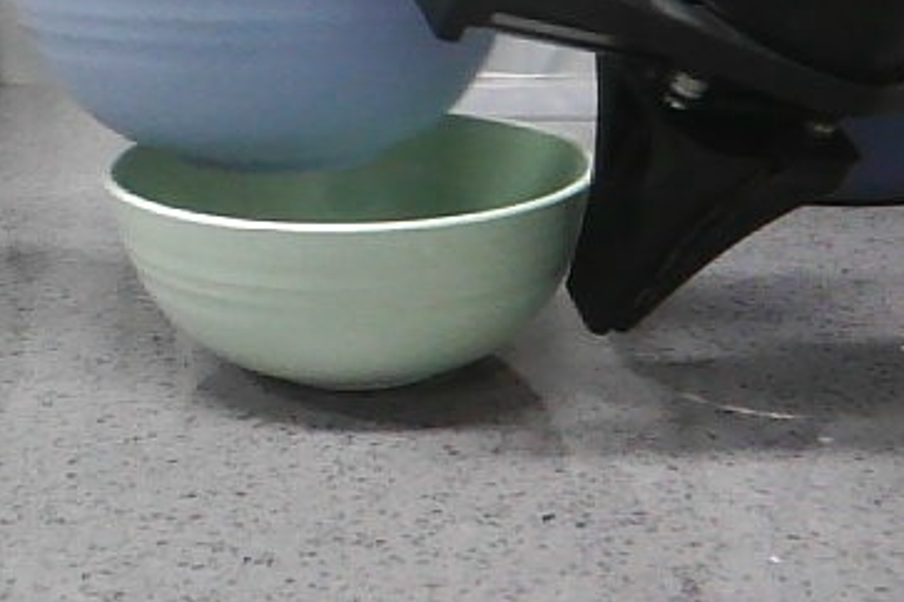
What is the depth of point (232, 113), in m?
0.28
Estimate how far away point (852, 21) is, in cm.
23.9
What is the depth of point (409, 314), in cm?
29.0
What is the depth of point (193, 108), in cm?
28.0
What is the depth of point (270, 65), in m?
0.27
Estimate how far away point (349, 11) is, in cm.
27.0
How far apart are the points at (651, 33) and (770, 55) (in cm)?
2.7
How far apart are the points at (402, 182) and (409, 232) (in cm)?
12.6
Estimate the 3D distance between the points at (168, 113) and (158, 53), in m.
0.01
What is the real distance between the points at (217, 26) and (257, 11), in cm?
0.9
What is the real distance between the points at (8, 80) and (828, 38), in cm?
62.6
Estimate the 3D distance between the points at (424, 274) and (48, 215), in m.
0.56
